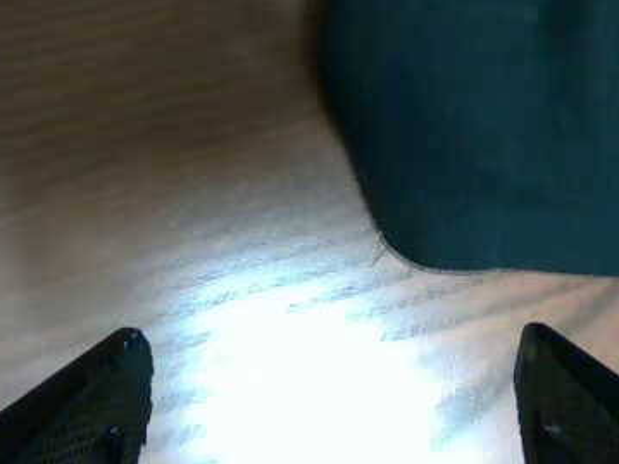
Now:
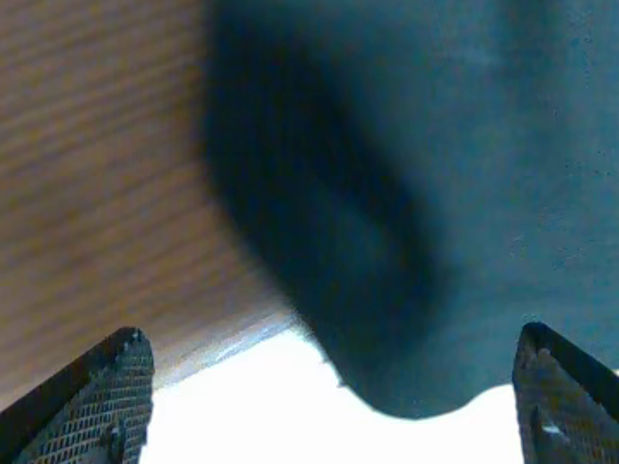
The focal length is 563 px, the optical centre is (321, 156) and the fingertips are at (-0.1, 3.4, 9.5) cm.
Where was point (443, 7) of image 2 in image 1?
out of view
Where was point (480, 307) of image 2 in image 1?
[502, 203]
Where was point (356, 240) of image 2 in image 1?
[414, 140]
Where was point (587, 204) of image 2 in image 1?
[595, 134]
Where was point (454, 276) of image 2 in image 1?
[487, 177]
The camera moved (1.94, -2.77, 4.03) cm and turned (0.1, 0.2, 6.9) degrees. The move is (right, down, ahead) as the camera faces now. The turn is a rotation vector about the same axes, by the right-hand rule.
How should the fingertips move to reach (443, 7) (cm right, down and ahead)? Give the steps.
Match in image 1: out of view, so can't triangulate
Estimated depth ≈ 12.6 cm
Right of the camera = (x - centre x) · depth / focal length = (443 - 321) · 12.6 / 563 = 2.7 cm
Down from the camera = (y - centre y) · depth / focal length = (7 - 156) · 12.6 / 563 = -3.3 cm
Offset = (right, down, depth) - fingertips = (2.7, -3.3, 12.6) - (-0.1, 3.4, 9.5) = (2.8, -6.7, 3.1) cm
Is that point where the fingertips would close? no
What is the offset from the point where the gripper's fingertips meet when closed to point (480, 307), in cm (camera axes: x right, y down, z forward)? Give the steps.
Match in image 1: (502, 203)
Lens distortion: small
Corrected for the turn = (502, 203) rotated by (-0.1, -0.2, -6.9) degrees = (504, 182)
Parallax in y = 182 - 307 = -125 px
Pixels from centre = 182 - 156 = 26 px
Depth = (focal length · move down - pixels from centre · move ahead) / parallax = (563 · (-2.77) - 26 · 4.03) / (-125) = (-1559.51 - 104.78) / (-125) = -1664.29 / (-125) = 13.3 cm
Right of the camera = (x - centre x) · depth / focal length = (480 - 321) · 13.3 / 563 = 3.8 cm
Down from the camera = (y - centre y) · depth / focal length = (307 - 156) · 13.3 / 563 = 3.6 cm
Offset = (right, down, depth) - fingertips = (3.8, 3.6, 13.3) - (-0.1, 3.4, 9.5) = (3.9, 0.2, 3.8) cm
Is that point where the fingertips would close? no
